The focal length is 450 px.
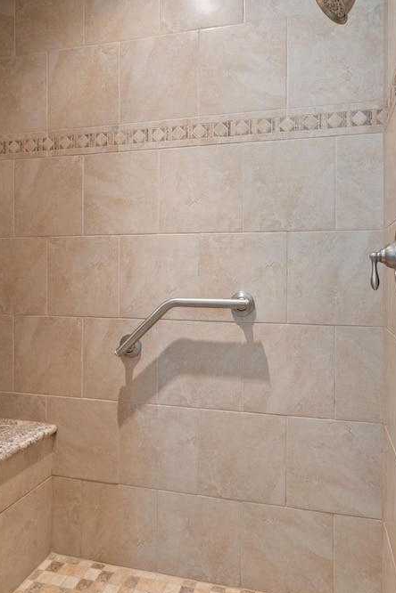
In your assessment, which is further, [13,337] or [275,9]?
[13,337]

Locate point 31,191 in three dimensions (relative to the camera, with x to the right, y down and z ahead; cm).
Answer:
(-61, -38, 168)

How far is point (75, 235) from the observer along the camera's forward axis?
1622 millimetres

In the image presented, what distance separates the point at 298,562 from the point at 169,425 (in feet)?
1.92

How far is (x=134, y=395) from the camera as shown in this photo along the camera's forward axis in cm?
156

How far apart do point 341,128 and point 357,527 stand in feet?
3.96

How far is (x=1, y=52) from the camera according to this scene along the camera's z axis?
5.62 ft

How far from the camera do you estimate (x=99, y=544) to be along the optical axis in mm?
1605

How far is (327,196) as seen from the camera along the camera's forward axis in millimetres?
1342

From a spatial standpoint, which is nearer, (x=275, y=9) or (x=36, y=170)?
(x=275, y=9)

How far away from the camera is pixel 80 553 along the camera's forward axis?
1.63m

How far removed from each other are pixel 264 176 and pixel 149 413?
2.87 feet

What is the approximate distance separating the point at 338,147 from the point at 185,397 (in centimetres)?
93

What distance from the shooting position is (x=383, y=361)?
51.3 inches

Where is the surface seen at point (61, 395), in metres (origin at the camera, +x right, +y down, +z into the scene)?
(-0.49, 0.36, 1.65)

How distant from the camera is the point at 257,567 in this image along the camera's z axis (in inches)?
56.1

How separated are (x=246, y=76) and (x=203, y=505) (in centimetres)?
140

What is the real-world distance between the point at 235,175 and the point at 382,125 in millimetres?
457

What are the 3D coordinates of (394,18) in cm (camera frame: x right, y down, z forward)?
(50, -71, 112)

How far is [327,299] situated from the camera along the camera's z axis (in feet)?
4.43
